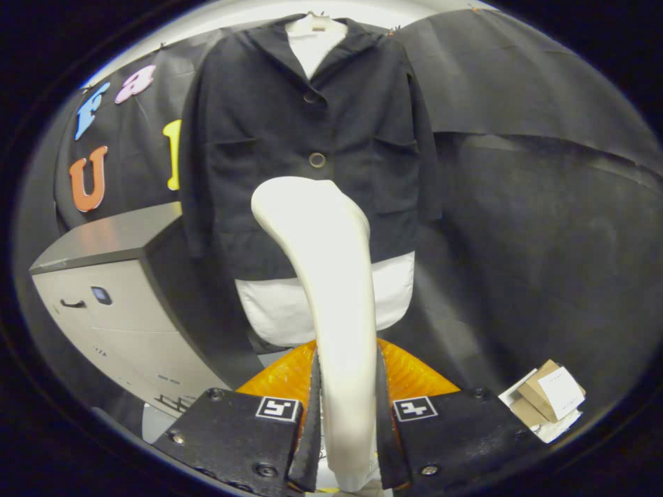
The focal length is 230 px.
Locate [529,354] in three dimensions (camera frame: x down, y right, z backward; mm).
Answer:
(273, 431, -294)

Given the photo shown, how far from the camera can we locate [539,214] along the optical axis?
0.880ft

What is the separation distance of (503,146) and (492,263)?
28.6 cm

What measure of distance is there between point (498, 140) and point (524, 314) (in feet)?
1.37

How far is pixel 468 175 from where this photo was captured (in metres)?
0.40

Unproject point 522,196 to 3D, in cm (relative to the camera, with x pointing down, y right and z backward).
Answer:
(-11.4, 35.1, -29.6)

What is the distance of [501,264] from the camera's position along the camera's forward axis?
0.37m

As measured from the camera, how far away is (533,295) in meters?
0.30

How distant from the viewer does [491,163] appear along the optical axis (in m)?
0.34

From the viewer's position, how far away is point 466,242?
1.460ft

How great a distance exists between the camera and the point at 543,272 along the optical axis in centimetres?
27.5

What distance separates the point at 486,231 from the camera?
0.40 metres

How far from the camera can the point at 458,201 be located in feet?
1.46

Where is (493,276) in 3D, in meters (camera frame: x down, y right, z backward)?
(0.070, 0.344, -0.391)
